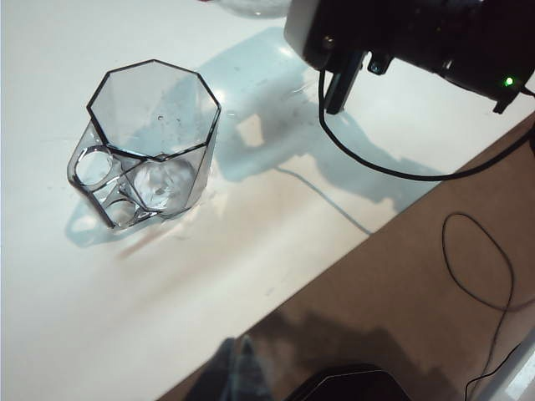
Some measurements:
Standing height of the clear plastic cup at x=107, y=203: 10.1 cm
